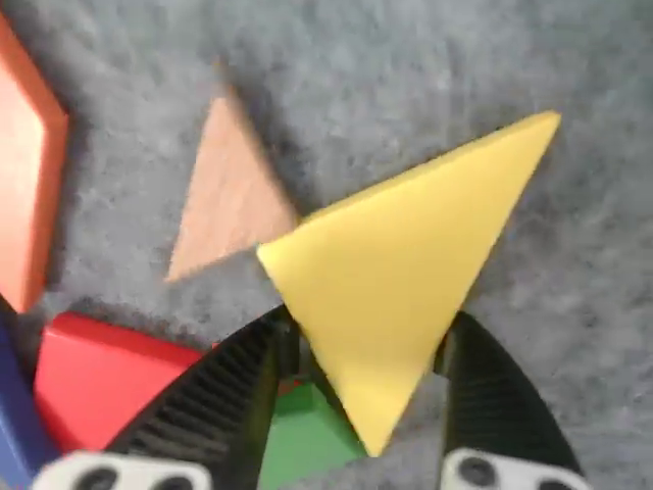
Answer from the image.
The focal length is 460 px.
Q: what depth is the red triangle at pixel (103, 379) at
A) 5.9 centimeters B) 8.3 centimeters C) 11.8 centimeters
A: C
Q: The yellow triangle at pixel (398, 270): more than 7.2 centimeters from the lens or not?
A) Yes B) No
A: A
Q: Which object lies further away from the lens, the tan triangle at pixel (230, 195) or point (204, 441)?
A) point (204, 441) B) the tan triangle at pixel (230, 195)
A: B
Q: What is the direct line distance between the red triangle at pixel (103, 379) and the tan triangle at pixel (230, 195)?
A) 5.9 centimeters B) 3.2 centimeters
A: A
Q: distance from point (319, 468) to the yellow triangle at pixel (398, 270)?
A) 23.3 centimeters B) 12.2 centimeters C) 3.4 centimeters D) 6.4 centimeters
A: D
